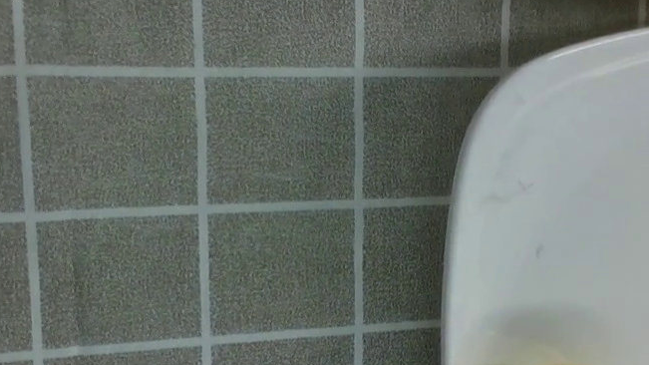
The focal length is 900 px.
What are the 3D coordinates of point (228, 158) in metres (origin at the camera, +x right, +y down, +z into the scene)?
(-0.028, -0.007, 0.264)

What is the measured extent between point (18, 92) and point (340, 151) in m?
0.094

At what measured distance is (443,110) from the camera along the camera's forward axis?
282mm

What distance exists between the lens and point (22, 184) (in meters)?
0.247

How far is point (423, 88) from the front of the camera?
0.280 meters

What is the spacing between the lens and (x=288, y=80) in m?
0.268

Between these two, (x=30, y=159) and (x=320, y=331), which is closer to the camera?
(x=30, y=159)

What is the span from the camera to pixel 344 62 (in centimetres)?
27.2

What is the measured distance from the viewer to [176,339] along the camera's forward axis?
262 millimetres

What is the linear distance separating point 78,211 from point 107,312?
30 millimetres

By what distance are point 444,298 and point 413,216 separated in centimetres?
3.1

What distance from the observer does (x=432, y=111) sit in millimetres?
281

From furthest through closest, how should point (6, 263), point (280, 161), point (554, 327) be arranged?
point (554, 327) → point (280, 161) → point (6, 263)

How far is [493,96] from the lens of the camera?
0.257 meters

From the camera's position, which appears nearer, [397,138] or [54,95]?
[54,95]

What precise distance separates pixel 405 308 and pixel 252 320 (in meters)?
0.049

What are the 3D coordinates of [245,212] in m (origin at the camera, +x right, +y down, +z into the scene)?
(-0.023, 0.009, 0.266)

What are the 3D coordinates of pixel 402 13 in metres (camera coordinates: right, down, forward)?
(0.023, -0.051, 0.276)

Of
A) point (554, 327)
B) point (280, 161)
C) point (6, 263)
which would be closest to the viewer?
point (6, 263)

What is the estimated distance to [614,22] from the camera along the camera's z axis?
29.7cm

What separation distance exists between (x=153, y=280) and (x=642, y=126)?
6.28 inches

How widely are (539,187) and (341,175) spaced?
62 millimetres

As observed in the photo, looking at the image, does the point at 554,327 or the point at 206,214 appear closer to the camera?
the point at 206,214
